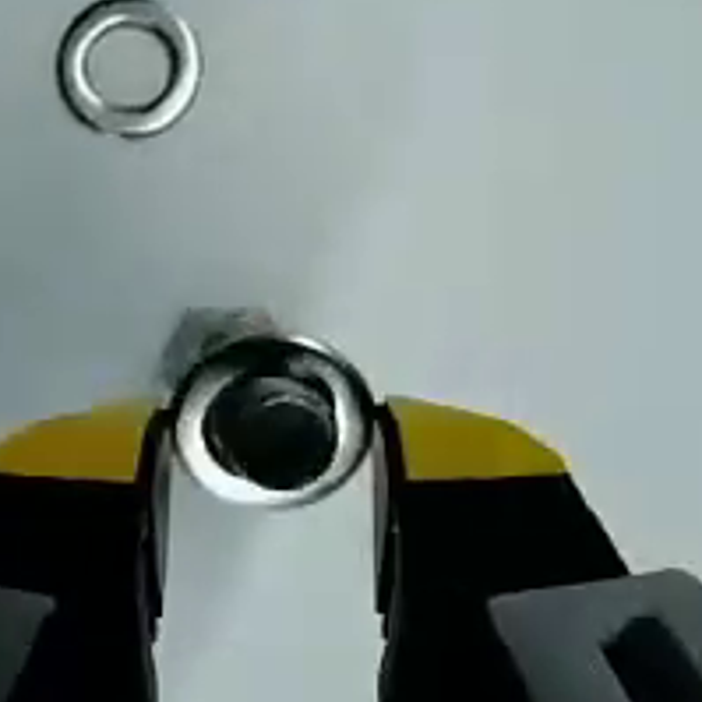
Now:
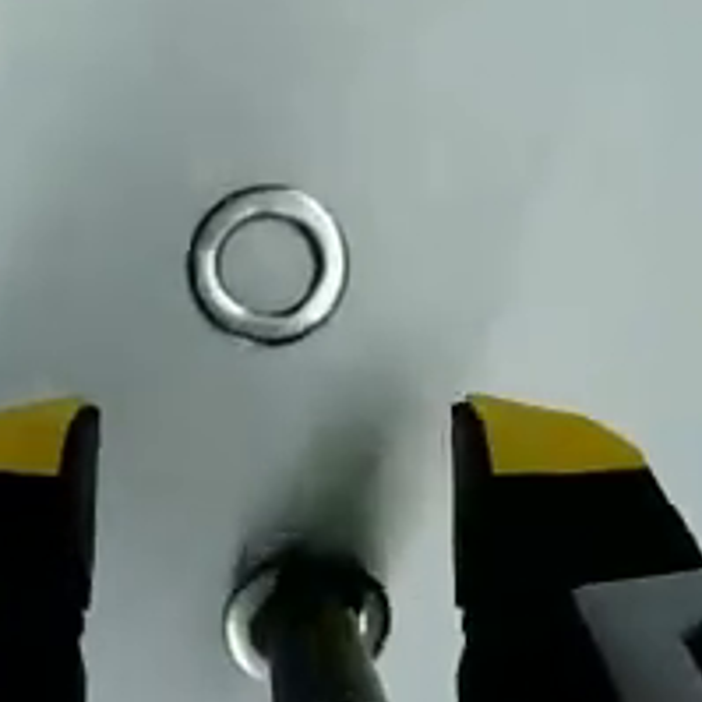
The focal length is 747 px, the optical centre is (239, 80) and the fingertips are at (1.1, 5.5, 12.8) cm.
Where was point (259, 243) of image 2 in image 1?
[123, 46]
